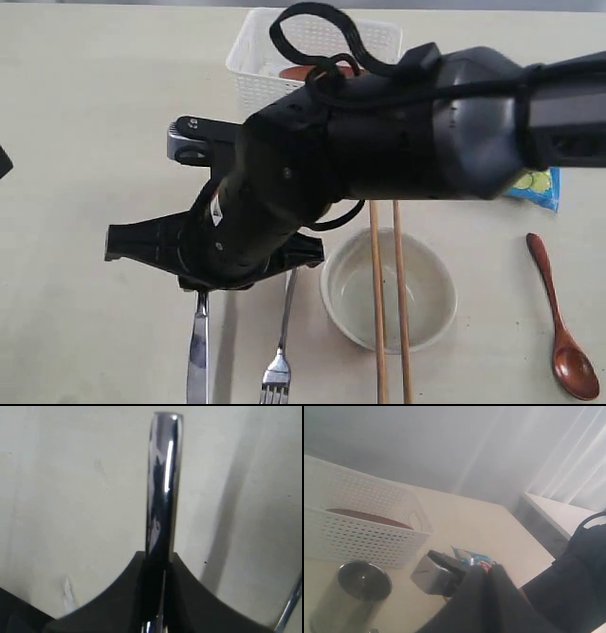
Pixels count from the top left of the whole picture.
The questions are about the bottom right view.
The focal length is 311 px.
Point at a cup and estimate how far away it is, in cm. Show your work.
Location: (351, 600)
Endpoints: (327, 589), (370, 618)
Apparent span = √((370 - 327)² + (618 - 589)²) = 52 px
Physical span ≈ 5.8 cm
Distance = focal length · physical span / apparent span = 311 · 5.8 / 52 = 34.7 cm
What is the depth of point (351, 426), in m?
0.872
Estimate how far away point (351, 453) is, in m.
0.922
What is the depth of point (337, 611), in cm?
34.2
